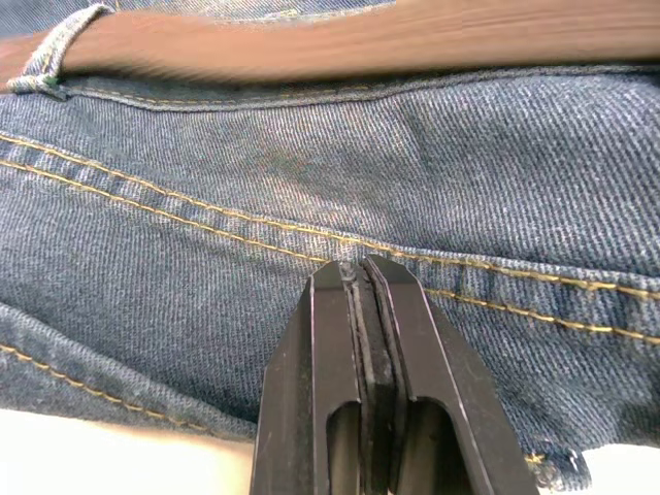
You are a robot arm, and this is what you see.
From the viewpoint of this photo, point x=616, y=235 is 8 centimetres away.
Point x=537, y=294 and point x=329, y=113 are 6 centimetres apart.
As far as I can tell, point x=116, y=430 is 10 centimetres from the camera.
Taking depth into account, point x=616, y=235 and point x=548, y=329 are 2 centimetres apart.
Seen from the camera, point x=537, y=294 lies at a depth of 8 centimetres.
Of the two, point x=153, y=197 and point x=548, y=329, the one nearest the camera is point x=548, y=329.
The estimated depth of point x=329, y=113 from the camera is 10 centimetres.
